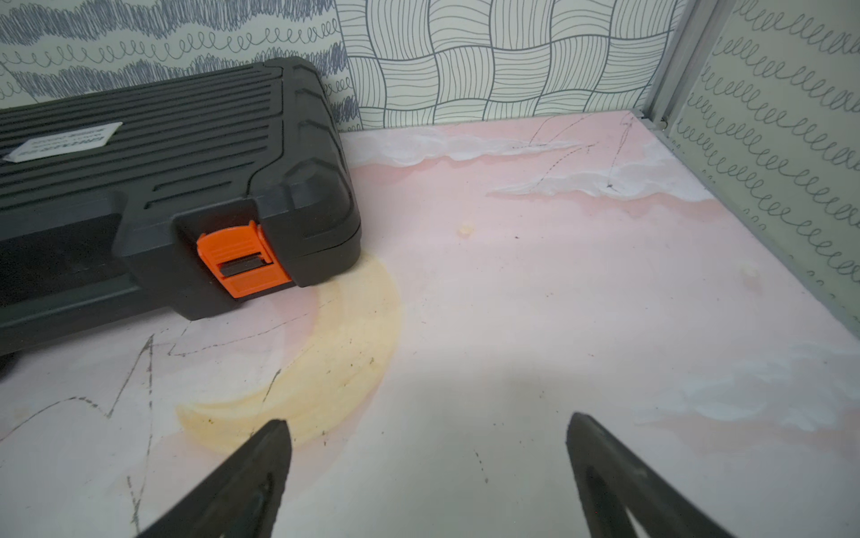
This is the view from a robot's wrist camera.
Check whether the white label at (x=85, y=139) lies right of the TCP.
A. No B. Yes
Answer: A
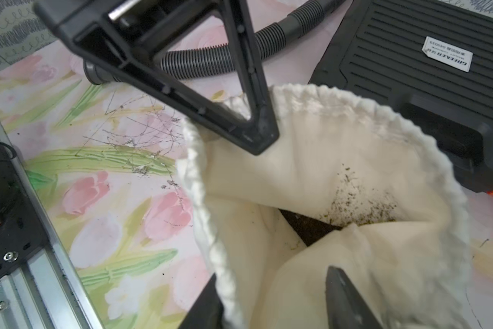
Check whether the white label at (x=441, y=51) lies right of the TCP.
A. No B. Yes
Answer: B
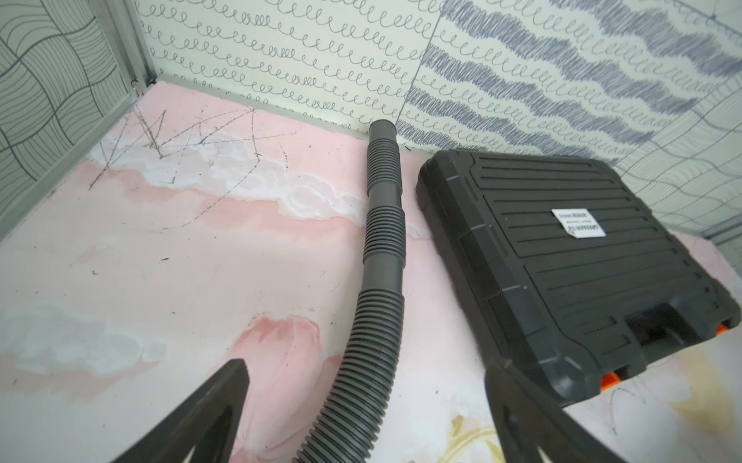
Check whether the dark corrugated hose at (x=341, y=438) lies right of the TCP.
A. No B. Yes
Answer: A
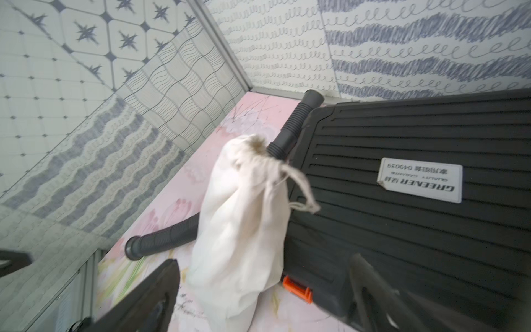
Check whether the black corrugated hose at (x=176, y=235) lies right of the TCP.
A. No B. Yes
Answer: A
